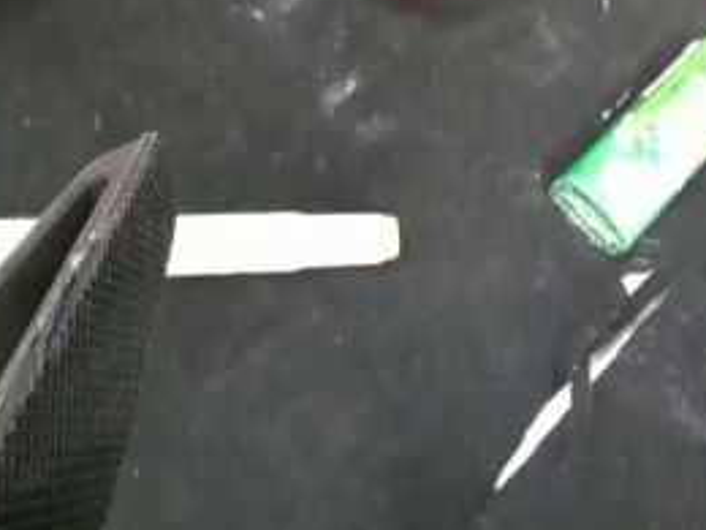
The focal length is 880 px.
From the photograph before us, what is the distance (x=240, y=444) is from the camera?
25.0cm

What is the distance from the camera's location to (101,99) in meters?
0.26

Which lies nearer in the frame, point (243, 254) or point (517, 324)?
point (243, 254)

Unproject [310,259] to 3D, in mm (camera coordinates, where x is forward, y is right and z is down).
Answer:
(254, -11, -2)

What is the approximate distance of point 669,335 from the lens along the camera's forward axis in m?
0.28

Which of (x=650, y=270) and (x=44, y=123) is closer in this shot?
(x=44, y=123)

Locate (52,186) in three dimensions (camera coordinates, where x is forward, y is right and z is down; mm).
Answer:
(254, -84, -23)

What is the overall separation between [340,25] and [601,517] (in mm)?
172

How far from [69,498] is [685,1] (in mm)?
291

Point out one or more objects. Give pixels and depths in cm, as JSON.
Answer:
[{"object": "marker", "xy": [253, 248], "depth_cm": 25.1}, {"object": "gum pack", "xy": [655, 142], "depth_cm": 27.5}]

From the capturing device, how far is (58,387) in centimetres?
9.0

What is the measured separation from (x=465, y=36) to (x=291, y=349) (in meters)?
0.12

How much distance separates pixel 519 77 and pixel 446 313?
85mm

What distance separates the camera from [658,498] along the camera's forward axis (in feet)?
0.88

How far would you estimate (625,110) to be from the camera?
11.61 inches

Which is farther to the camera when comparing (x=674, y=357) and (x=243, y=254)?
(x=674, y=357)

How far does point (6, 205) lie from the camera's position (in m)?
0.25

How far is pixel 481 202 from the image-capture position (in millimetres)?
278
